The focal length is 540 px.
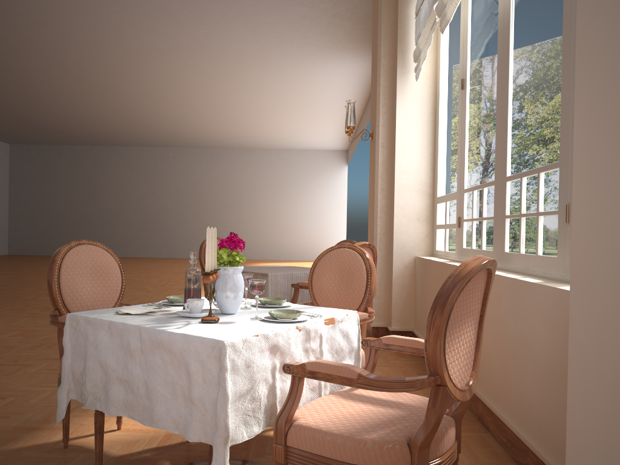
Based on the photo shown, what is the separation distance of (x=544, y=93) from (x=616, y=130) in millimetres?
1677

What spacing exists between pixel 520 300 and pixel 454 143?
2.05m

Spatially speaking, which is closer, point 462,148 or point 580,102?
point 580,102

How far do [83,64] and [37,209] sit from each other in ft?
37.3

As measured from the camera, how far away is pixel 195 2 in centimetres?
707

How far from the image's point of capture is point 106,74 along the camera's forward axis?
34.2 ft

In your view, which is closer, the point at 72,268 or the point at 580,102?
the point at 580,102

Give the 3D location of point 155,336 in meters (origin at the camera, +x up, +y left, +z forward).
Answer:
(-0.30, 0.47, 1.65)

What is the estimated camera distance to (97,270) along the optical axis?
2.56 metres

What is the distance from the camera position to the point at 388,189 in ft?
16.2

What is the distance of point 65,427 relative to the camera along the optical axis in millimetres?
2391

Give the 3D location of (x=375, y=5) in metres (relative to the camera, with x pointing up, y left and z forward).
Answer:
(2.28, -0.64, 5.24)

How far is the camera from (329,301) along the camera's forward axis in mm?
2783

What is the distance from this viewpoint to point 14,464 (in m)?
2.23

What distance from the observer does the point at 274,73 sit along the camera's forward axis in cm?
1018

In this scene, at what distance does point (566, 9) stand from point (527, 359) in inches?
58.4

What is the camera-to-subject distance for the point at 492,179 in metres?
3.21

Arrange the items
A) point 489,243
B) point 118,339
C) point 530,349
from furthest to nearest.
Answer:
point 489,243 > point 530,349 > point 118,339

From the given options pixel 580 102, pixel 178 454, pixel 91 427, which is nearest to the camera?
pixel 580 102

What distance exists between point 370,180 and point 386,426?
3.96m

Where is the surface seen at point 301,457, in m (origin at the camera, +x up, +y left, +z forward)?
(-0.62, 0.03, 1.54)

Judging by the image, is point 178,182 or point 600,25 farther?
point 178,182

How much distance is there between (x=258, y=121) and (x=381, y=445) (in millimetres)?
13760
